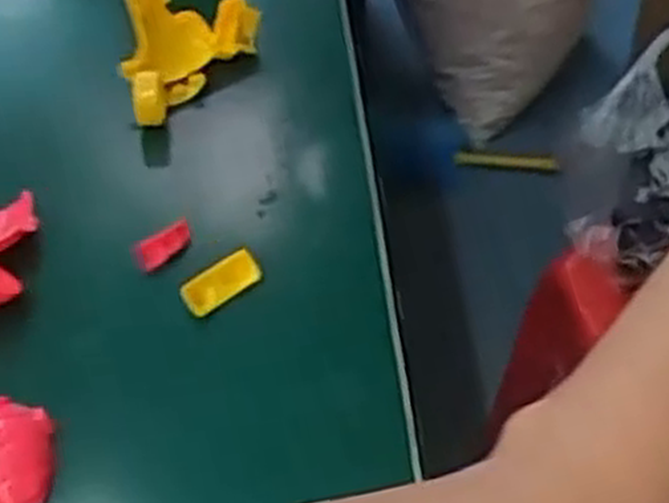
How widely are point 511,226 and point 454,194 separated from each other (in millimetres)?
98

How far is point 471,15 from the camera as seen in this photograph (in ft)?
5.281

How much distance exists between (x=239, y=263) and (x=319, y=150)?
0.128 m

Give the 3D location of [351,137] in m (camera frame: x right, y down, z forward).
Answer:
(0.008, -0.057, 0.535)

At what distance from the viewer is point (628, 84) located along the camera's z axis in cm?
70.3

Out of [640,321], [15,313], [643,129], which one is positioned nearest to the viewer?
[640,321]

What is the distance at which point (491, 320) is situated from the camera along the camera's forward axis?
5.381ft

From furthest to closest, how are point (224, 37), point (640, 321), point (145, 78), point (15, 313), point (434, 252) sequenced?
point (434, 252) → point (224, 37) → point (145, 78) → point (15, 313) → point (640, 321)

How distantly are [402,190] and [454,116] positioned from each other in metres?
0.223

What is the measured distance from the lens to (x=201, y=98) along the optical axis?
519mm

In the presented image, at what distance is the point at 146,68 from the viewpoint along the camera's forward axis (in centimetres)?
49.7

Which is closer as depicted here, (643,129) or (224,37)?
(224,37)

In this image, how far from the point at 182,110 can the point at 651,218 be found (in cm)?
34.5

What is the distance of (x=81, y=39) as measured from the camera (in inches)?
24.87

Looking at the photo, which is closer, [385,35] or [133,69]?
[133,69]

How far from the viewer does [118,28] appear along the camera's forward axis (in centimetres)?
63.8

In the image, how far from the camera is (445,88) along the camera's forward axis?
1771 millimetres

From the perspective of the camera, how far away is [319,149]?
0.530m

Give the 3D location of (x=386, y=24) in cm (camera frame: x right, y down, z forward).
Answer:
(8.3, -36.2, 171.3)

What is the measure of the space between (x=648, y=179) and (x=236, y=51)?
307 mm

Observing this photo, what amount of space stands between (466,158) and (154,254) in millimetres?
1248

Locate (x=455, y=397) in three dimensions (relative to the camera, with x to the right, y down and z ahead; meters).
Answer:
(0.198, 0.239, 1.700)
